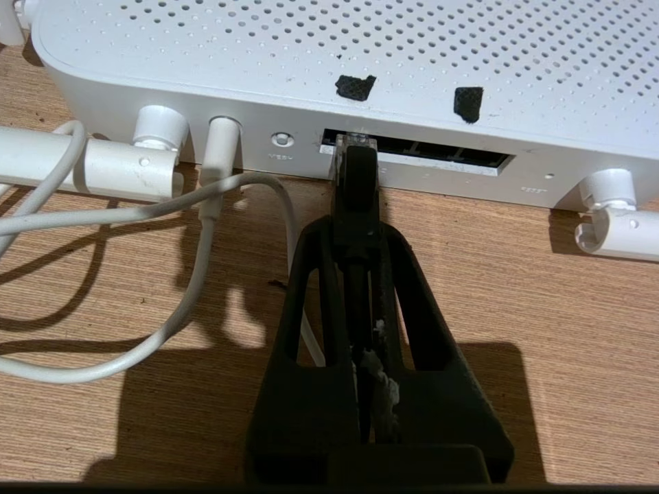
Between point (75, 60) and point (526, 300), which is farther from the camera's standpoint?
point (526, 300)

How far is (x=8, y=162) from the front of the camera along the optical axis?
9.8 cm

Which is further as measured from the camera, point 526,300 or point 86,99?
point 526,300

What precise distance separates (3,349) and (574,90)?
0.165 m

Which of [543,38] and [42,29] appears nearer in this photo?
[42,29]

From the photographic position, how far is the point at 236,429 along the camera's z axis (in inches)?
4.23

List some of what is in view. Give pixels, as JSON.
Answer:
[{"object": "black ethernet cable", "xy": [356, 185]}]

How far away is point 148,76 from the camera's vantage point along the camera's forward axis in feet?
0.341

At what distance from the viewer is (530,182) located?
0.436ft

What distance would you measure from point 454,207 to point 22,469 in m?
0.135

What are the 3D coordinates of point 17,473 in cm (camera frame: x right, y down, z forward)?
(-7.1, 5.2, 9.8)

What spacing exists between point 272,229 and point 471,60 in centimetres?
7.2

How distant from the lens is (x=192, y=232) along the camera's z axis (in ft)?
0.414

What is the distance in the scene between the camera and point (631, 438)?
0.403 feet

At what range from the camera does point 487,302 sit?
132 mm

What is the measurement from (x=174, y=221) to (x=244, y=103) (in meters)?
0.041

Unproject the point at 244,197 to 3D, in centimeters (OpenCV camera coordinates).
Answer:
(-2.6, -1.5, 13.3)

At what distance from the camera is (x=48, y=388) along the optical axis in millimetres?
105
